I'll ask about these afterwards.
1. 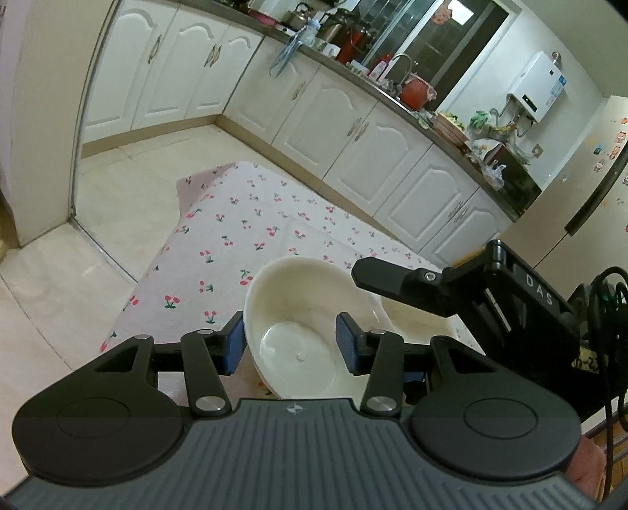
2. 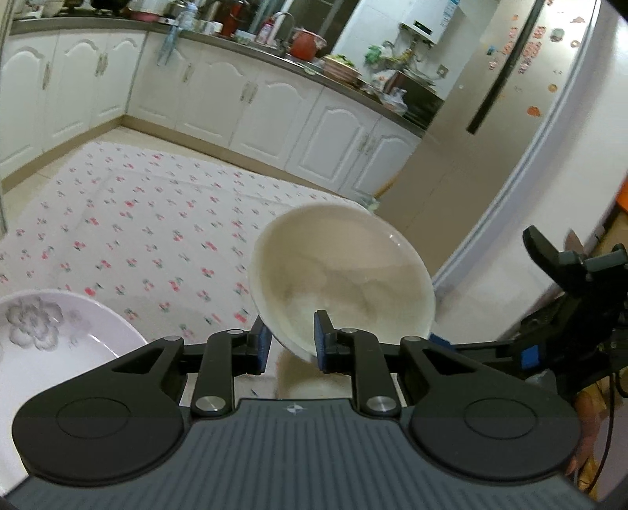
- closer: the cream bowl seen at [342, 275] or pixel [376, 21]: The cream bowl seen at [342, 275]
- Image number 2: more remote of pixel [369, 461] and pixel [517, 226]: Pixel [517, 226]
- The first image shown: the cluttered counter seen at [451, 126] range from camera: 1331 mm
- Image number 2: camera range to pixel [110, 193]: 246 mm
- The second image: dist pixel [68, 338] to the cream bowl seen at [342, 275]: 181 mm
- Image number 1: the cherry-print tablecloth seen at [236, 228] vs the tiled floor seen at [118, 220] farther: The tiled floor
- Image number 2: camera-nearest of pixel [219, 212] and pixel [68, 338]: Pixel [68, 338]
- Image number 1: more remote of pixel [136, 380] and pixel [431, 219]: Pixel [431, 219]
